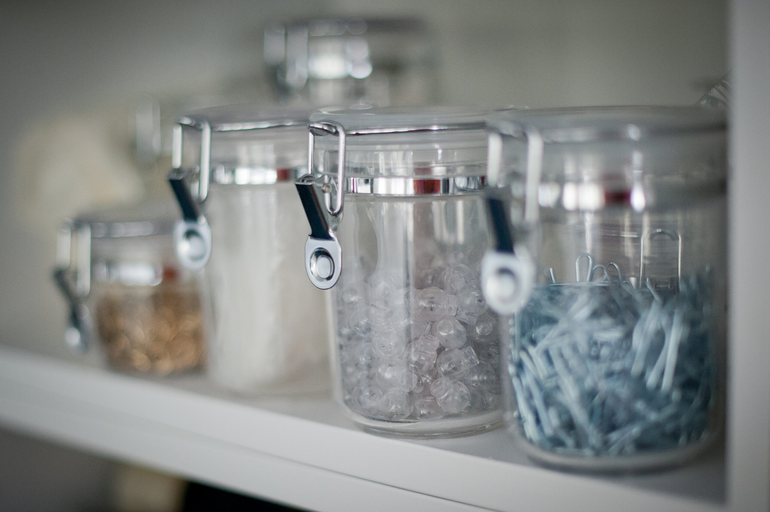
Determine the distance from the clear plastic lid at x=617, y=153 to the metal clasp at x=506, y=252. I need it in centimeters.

5.3 centimeters

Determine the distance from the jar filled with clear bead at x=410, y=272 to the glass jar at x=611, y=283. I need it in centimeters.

8.1 centimeters

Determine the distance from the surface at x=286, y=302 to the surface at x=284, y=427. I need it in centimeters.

6.0 centimeters

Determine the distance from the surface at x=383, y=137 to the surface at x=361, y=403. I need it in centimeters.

11.0 centimeters

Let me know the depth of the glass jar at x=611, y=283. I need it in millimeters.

374 millimeters

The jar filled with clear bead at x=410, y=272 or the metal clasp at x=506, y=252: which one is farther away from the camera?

The jar filled with clear bead

